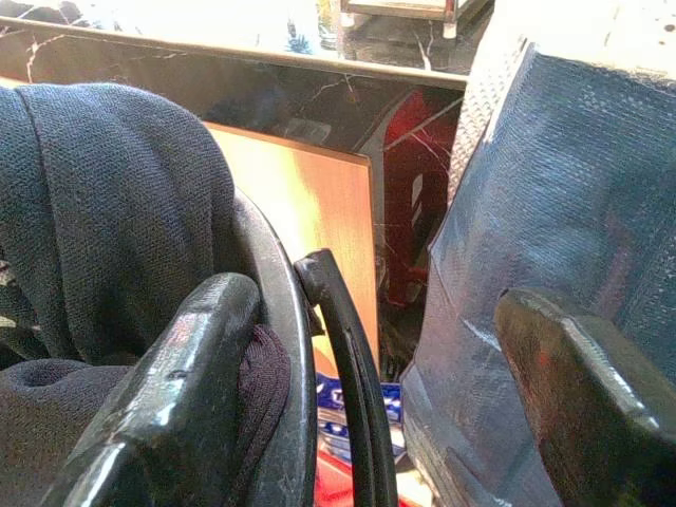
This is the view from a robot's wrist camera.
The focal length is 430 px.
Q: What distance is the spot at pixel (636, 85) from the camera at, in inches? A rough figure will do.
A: The spot at pixel (636, 85) appears at a camera distance of 8 in.
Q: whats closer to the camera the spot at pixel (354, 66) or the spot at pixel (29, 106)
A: Out of the spot at pixel (354, 66) and the spot at pixel (29, 106), closest to the camera is the spot at pixel (29, 106).
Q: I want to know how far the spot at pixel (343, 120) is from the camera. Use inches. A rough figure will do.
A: The camera's distance to the spot at pixel (343, 120) comes out to 18 in.
